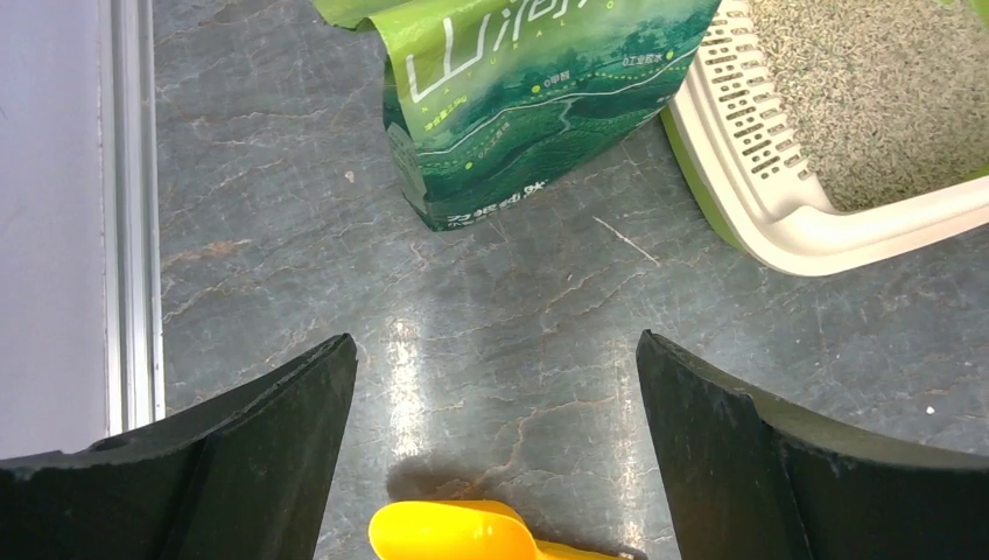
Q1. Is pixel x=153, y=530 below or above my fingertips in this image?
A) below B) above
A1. A) below

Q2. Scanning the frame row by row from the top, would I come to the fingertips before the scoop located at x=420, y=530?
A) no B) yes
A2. B) yes

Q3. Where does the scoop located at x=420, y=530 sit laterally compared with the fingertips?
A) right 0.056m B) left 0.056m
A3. B) left 0.056m

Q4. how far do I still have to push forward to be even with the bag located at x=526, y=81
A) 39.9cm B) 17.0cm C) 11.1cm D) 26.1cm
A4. B) 17.0cm

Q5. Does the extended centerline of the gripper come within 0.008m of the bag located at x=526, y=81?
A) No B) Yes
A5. A) No

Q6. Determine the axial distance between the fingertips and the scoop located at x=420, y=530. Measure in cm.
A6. 0.9cm.

